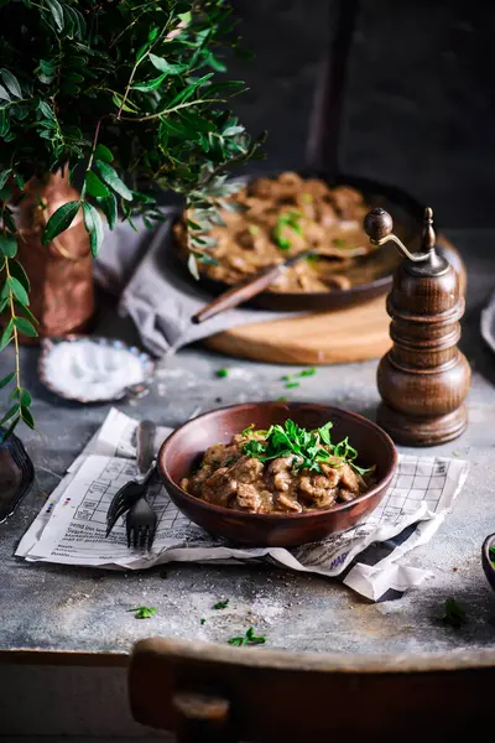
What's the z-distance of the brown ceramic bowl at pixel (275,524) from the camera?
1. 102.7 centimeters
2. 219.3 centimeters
1

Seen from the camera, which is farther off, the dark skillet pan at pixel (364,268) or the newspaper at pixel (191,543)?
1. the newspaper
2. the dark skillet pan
2

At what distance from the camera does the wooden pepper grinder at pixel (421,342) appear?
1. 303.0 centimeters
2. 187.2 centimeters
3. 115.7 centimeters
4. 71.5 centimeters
3

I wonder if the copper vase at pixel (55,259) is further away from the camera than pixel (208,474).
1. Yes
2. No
1

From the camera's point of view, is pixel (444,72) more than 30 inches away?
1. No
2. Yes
2

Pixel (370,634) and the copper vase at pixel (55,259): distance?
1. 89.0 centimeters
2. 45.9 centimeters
2

